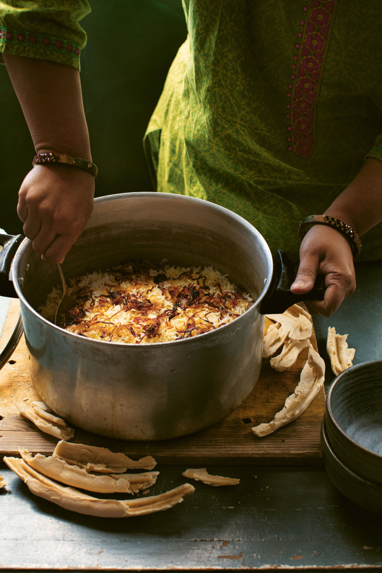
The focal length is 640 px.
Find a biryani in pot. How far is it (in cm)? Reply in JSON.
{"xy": [149, 303], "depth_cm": 81.0}
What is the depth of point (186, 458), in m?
0.645
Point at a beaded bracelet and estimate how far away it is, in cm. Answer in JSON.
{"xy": [65, 161], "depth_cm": 65.1}
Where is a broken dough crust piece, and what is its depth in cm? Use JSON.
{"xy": [86, 477], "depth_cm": 61.6}
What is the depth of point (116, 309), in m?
0.798
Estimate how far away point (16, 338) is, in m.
0.755
